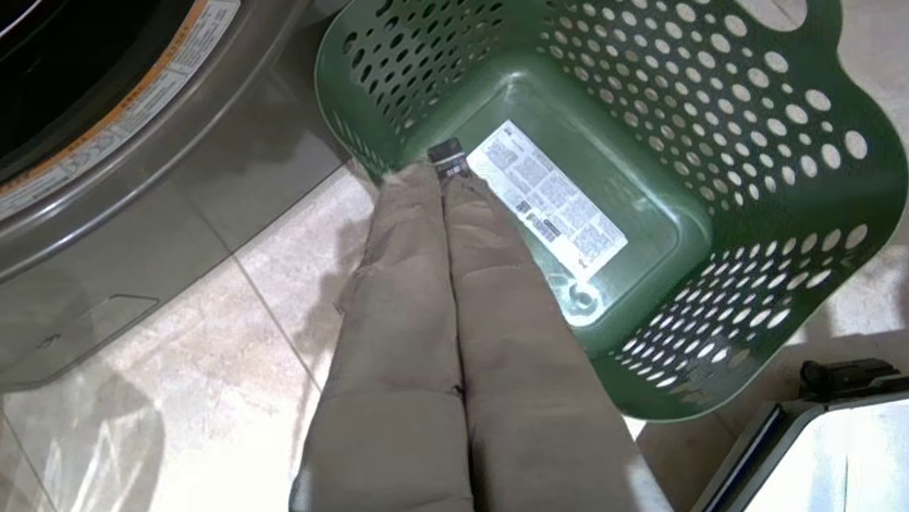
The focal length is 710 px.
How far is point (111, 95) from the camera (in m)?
0.470
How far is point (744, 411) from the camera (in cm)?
71.3
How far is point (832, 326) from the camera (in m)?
0.716
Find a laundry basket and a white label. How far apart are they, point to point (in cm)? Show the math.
Laundry basket: pixel (545, 37), depth: about 74.0 cm
White label: pixel (565, 220), depth: about 77.2 cm
Gap across the image: about 19.3 cm
Depth gap = 77.2 - 74.0 = 3.2 cm
Straight-line distance = sqrt(gap across the image^2 + depth gap^2) = sqrt(19.3^2 + 3.2^2) = 19.6 cm
